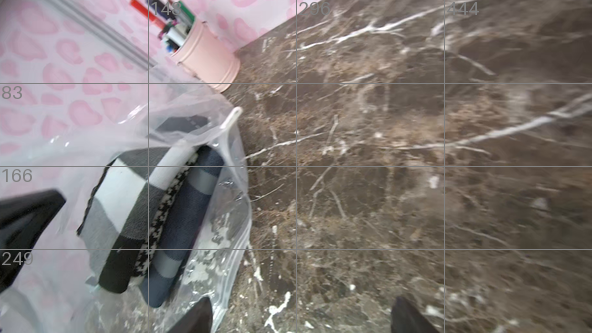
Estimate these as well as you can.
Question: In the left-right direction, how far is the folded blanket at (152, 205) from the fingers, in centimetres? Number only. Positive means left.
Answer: 22.0

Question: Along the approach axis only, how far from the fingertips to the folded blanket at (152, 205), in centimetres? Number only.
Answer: 21.1

